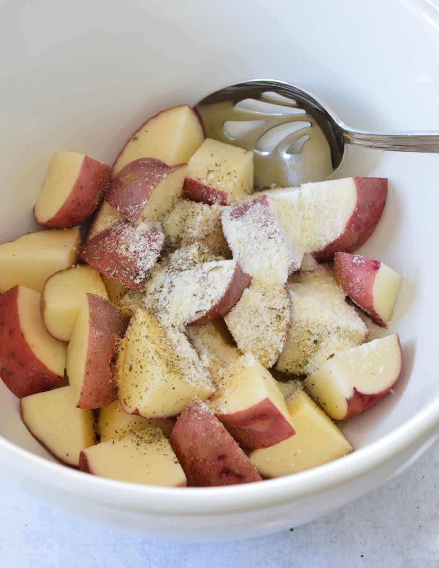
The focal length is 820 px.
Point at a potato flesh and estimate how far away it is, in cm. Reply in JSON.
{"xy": [158, 369], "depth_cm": 27.8}
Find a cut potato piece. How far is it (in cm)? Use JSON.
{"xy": [95, 352], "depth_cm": 28.5}
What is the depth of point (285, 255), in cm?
30.7
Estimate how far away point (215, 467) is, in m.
0.268
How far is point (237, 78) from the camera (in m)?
0.349
